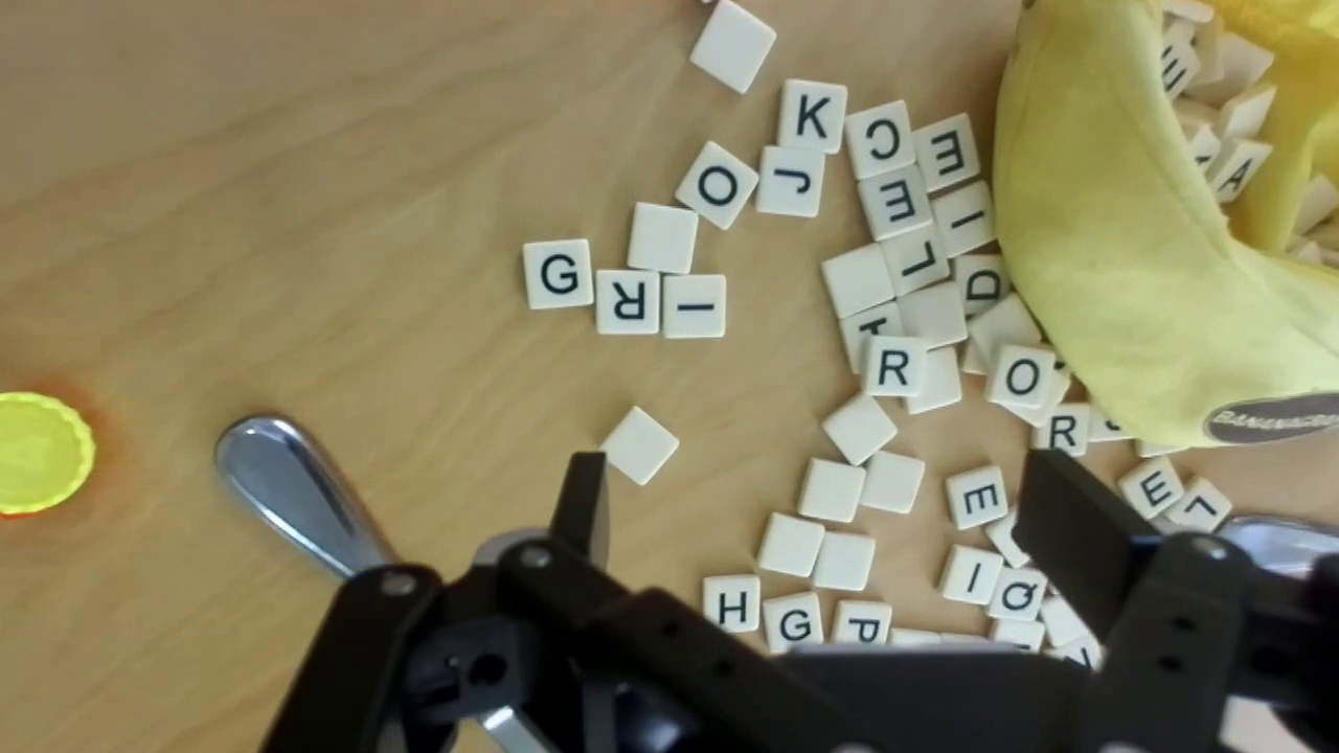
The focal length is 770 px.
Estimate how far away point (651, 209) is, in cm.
22.5
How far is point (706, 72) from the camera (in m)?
0.221
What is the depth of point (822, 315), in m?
0.243
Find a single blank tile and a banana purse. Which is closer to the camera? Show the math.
Single blank tile: pixel (640, 446), depth ≈ 24.2 cm
Banana purse: pixel (1088, 230), depth ≈ 21.2 cm
Comparison: 21.2 < 24.2
Closer: banana purse
